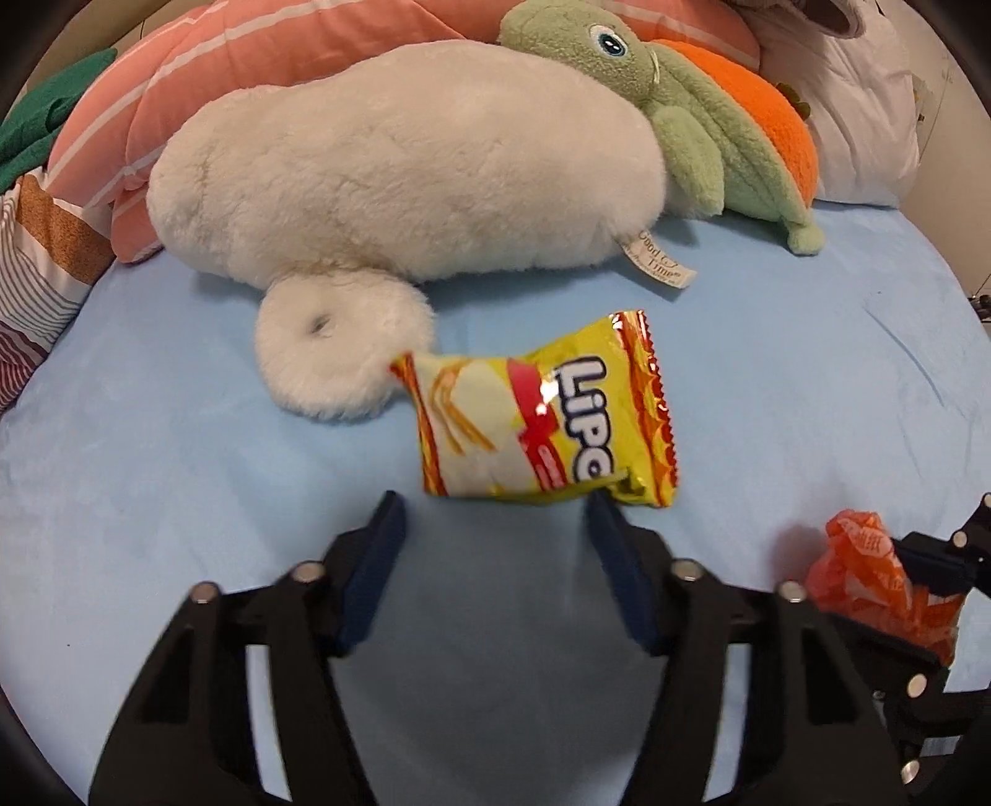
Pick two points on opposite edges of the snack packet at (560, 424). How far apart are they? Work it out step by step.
Real size: about 7.8 cm
Endpoints: (419, 451), (666, 404)
Apparent size = sqrt((666 - 419)^2 + (451 - 404)^2) = 251 px
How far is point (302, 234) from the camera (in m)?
0.118
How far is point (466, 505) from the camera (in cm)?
11.9
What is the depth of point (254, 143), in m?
0.103
